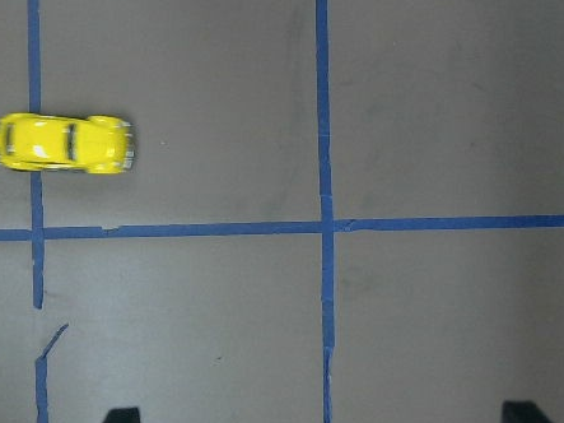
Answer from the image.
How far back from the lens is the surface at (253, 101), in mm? 497 millimeters.
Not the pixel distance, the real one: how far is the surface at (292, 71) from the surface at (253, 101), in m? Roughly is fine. 0.04 meters.
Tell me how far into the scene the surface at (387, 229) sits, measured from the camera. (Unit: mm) 501 millimeters.
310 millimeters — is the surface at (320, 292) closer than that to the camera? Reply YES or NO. NO.
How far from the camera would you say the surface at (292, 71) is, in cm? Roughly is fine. 50 centimeters.
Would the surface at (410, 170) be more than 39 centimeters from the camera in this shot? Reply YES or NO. YES.
